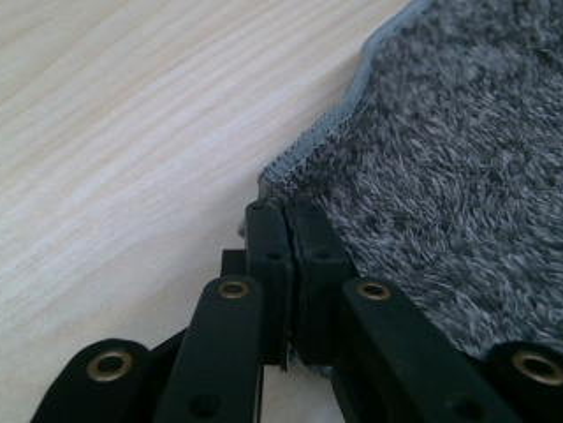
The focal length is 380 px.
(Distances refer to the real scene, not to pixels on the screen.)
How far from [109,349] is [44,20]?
161mm

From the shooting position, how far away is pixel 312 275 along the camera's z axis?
8.0 centimetres

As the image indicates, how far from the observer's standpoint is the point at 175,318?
11.8 cm

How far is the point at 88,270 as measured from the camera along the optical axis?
11.9 centimetres

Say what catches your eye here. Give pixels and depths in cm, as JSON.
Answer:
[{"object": "cloth", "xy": [491, 192], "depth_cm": 13.4}]

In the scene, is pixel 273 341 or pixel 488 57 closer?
pixel 273 341

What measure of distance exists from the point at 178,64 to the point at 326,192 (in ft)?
0.28

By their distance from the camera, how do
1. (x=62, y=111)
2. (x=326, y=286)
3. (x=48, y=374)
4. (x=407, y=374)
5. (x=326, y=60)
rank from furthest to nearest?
(x=326, y=60), (x=62, y=111), (x=48, y=374), (x=326, y=286), (x=407, y=374)

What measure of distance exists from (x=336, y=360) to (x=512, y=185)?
0.318ft

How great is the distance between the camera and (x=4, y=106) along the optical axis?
0.14 m

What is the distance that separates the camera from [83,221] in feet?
0.41

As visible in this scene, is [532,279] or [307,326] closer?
[307,326]

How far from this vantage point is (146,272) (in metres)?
0.12

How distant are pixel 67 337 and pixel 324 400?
0.08 m

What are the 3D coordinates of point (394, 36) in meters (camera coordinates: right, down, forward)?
(0.047, -0.073, 0.163)

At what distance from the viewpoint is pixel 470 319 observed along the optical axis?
107mm

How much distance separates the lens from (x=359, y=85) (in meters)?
0.14

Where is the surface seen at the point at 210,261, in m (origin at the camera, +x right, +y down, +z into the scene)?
(-0.024, 0.017, 0.126)
